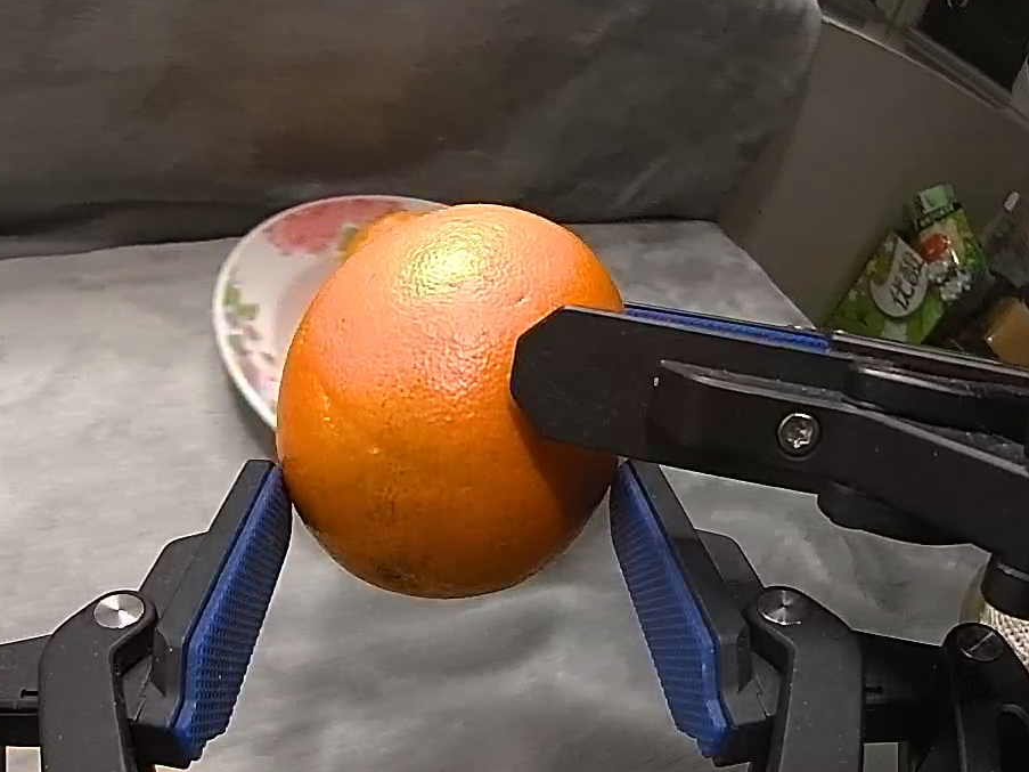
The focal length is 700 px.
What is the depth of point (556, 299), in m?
0.109
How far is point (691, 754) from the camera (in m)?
0.188
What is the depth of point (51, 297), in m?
0.274
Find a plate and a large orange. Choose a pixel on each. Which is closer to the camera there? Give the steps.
Plate: pixel (266, 286), depth ≈ 29.1 cm
Large orange: pixel (417, 466), depth ≈ 9.8 cm
Depths: 9.8 < 29.1
Closer to the camera: large orange
